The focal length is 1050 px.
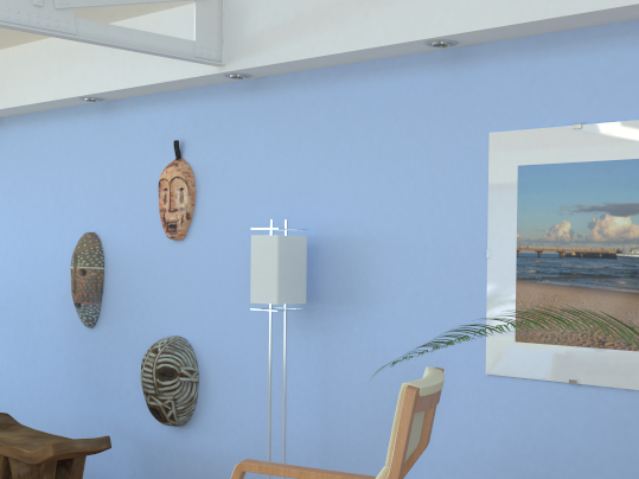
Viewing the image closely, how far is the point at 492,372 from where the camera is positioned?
4033mm

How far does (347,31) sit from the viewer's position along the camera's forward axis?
4338mm

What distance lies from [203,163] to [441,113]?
1.50 meters

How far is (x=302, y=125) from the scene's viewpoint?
4.80 metres

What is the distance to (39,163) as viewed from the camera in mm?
6358

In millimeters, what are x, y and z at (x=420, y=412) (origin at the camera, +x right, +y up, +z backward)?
(328, -560, -3389)

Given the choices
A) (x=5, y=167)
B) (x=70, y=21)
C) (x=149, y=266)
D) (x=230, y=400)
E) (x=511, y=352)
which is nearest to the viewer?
(x=511, y=352)

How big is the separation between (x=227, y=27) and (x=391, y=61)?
34.5 inches

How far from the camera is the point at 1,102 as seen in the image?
628cm

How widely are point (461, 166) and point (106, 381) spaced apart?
265cm

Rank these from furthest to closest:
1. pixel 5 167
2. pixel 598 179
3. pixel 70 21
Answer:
pixel 5 167 → pixel 70 21 → pixel 598 179

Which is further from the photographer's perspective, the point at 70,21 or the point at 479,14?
the point at 70,21

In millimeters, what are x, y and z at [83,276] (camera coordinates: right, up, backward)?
(-1303, -208, -5853)

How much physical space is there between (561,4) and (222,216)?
214 centimetres

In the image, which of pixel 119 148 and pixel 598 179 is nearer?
pixel 598 179

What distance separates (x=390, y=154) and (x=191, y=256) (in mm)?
1392

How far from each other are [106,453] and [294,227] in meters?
1.93

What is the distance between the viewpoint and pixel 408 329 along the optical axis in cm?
434

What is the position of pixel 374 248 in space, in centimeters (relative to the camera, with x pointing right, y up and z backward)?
(23, -4, -448)

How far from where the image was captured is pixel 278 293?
4.53 m

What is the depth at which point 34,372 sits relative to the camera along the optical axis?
20.9 feet

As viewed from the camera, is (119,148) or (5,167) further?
(5,167)

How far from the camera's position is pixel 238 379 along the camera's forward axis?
5.08 meters
